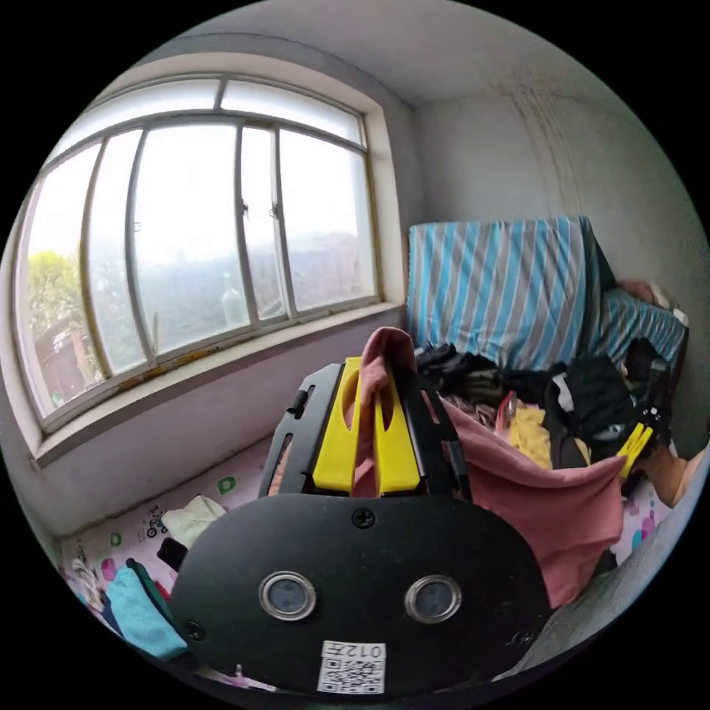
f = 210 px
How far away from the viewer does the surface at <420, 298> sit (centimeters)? 151.7 cm
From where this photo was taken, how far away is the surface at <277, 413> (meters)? 1.092 m
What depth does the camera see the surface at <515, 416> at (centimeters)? 86.5 cm
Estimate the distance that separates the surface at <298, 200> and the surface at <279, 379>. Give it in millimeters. 1146 mm
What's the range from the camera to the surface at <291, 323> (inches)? 48.0 in
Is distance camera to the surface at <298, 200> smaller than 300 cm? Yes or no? yes
